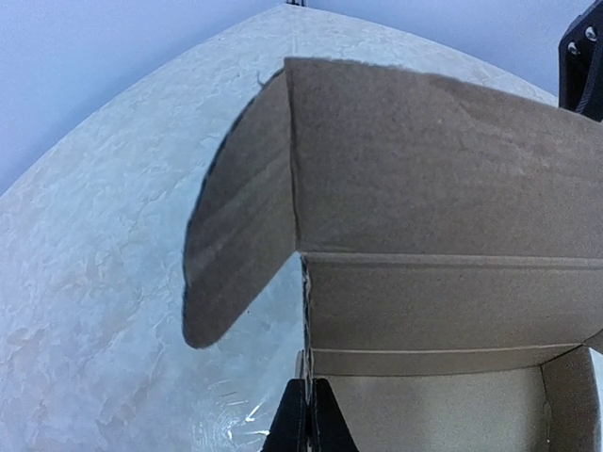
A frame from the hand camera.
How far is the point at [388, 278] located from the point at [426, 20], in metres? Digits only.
0.576

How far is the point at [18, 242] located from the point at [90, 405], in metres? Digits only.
0.196

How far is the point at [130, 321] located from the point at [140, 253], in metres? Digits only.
0.058

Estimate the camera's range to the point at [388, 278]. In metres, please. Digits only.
0.119

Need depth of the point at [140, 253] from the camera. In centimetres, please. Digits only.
24.9

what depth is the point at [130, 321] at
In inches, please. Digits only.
8.5

